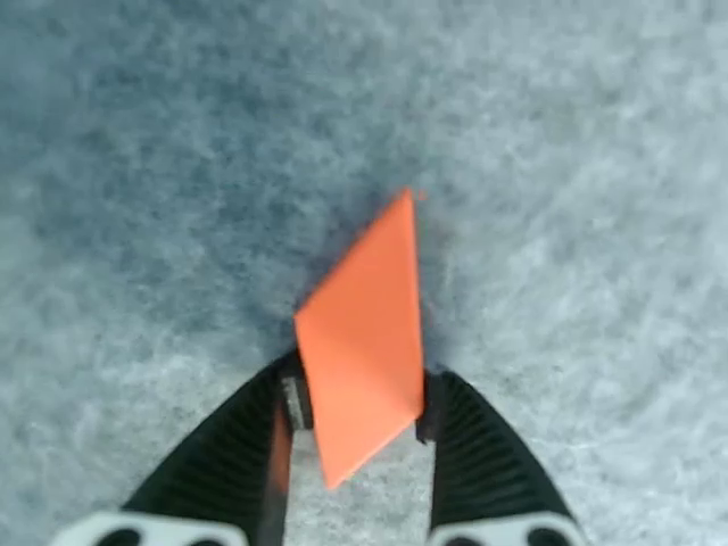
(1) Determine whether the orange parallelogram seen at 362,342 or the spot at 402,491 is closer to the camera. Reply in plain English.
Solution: It's the orange parallelogram seen at 362,342.
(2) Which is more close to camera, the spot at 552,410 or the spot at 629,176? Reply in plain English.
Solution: The spot at 629,176, it seems.
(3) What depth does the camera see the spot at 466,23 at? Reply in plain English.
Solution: Depth: 80mm.
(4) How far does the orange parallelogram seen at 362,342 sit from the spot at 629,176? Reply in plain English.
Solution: It's about 56mm.
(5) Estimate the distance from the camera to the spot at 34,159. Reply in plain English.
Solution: The depth is 92mm.
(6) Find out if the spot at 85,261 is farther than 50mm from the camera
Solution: yes
